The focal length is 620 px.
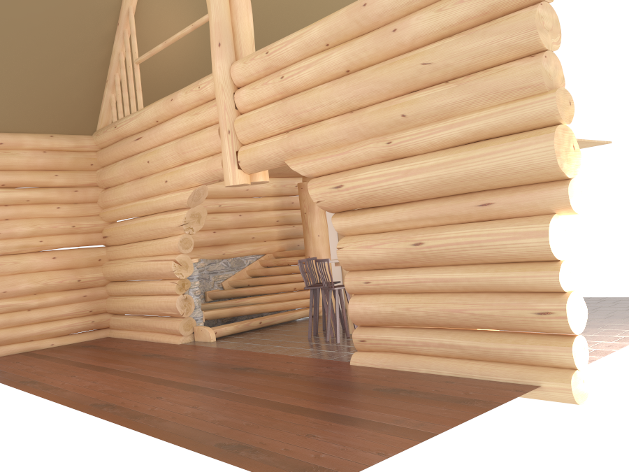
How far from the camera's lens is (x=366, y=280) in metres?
7.66

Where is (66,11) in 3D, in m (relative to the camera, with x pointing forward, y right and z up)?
(11.77, -4.67, 4.23)

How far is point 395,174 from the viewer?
712cm

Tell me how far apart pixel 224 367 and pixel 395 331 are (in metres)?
2.58

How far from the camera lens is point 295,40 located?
8.39 metres

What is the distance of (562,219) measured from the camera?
5.98 metres

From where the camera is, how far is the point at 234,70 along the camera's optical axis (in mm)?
9480

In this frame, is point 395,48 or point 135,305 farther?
point 135,305

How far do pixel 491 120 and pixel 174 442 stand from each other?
429 cm

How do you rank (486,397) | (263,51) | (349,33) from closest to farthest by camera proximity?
(486,397) → (349,33) → (263,51)

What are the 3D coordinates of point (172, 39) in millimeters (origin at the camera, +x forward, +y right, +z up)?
(11098, -2519, 3498)

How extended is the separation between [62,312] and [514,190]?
10.1 m

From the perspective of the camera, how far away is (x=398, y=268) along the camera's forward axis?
7409 millimetres

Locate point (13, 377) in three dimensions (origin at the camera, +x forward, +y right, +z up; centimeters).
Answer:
(959, -462, -217)

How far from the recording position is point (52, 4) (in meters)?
11.6

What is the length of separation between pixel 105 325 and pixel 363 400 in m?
8.97

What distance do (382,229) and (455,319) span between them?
150 cm

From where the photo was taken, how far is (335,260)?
10298 mm

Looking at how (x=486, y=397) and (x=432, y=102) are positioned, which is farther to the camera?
(x=432, y=102)

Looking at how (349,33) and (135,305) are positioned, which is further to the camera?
(135,305)

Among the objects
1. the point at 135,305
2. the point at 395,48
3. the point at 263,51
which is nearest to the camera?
the point at 395,48

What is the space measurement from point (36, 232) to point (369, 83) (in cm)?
841

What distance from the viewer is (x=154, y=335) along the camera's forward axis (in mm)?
11956
